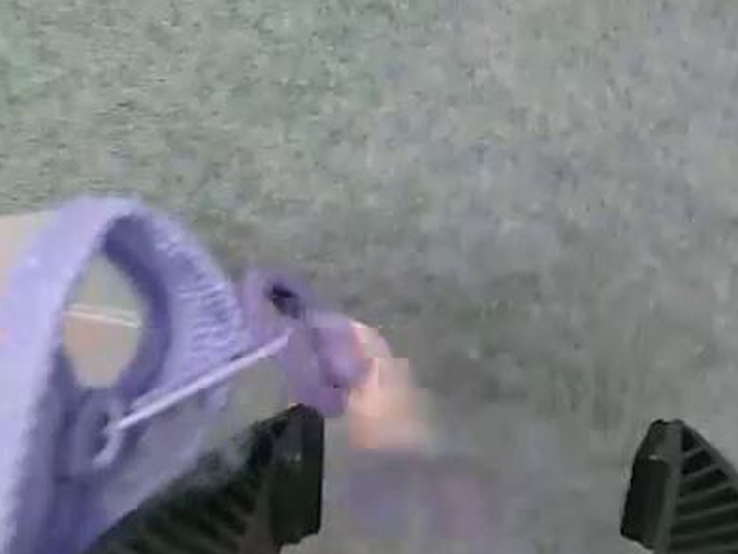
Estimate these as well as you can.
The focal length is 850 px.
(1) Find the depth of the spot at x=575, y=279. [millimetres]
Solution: 310 mm
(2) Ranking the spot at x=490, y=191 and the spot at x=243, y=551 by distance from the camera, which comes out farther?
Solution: The spot at x=490, y=191
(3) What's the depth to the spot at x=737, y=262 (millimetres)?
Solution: 326 mm
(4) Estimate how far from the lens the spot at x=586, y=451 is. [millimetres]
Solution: 289 mm
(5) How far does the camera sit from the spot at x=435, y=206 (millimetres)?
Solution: 310 mm
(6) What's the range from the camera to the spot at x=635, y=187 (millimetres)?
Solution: 329 mm
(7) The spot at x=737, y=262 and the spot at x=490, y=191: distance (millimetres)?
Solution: 101 mm
